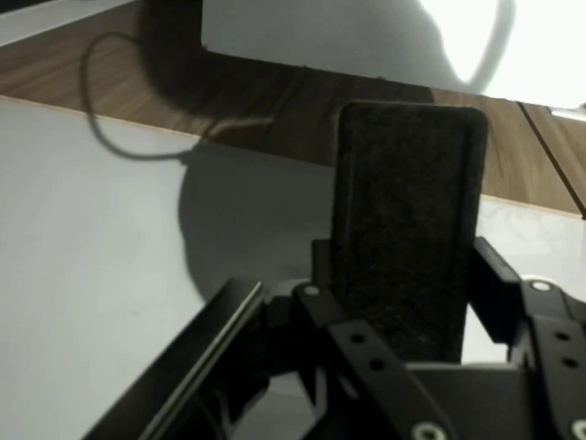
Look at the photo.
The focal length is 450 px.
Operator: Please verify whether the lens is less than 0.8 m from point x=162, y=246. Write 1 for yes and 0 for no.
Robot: 1
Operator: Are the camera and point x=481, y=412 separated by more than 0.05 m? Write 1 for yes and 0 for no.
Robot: 1
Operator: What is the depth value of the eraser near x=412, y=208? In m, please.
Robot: 0.158 m
